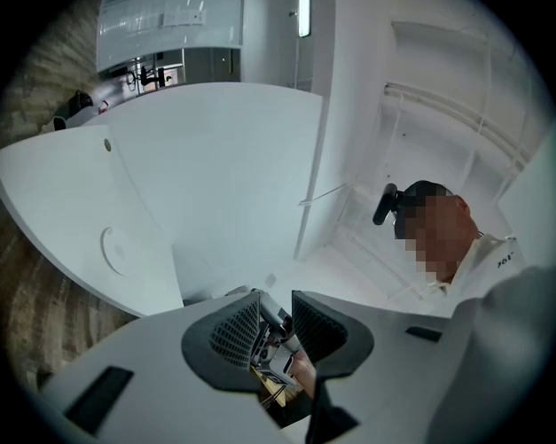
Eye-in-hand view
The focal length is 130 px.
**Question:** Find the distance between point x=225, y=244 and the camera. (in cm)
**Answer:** About 119.8 cm from the camera.

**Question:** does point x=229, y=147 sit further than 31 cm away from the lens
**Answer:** Yes

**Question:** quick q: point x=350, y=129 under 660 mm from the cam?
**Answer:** No

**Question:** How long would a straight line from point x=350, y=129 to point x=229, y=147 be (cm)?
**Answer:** 139.4 cm or so.

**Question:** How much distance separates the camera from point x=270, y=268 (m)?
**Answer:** Looks like 2.091 m.

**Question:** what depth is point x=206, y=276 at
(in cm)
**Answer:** Somewhere near 126.8 cm.

